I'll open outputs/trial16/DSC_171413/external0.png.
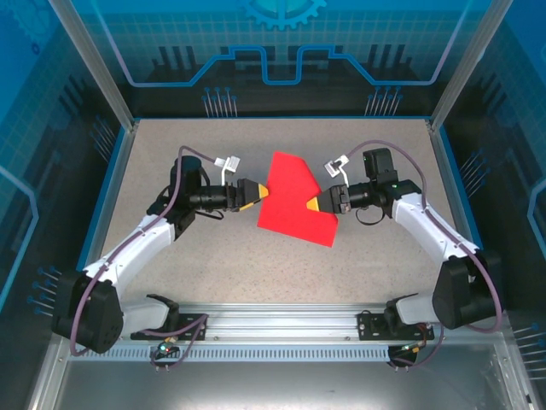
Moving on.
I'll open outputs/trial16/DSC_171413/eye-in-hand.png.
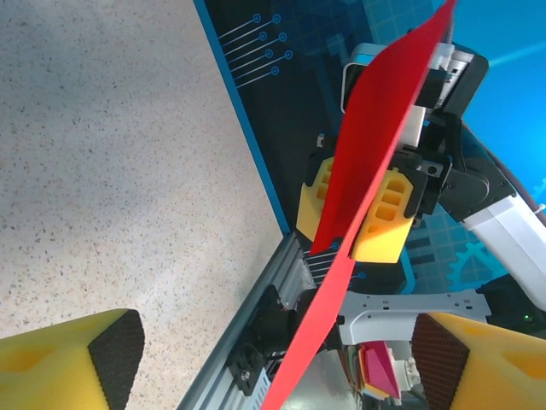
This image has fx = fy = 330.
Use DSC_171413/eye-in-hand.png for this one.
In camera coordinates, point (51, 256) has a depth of 28.4 centimeters.
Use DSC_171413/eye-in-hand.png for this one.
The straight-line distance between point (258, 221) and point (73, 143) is 38.5 centimeters.
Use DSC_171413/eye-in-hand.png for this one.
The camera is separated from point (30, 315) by 25.9 centimeters.
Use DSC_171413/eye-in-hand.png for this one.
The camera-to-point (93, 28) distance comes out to 39.3 centimeters.
